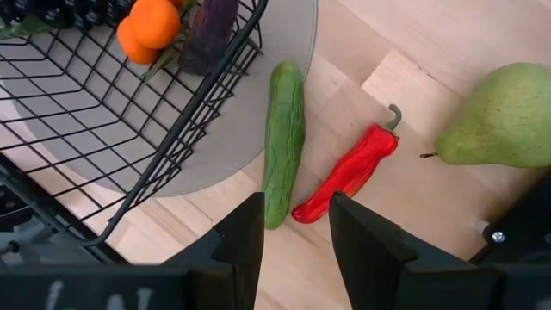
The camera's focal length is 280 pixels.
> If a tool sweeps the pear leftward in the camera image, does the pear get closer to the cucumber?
yes
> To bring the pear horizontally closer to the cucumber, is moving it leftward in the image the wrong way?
no
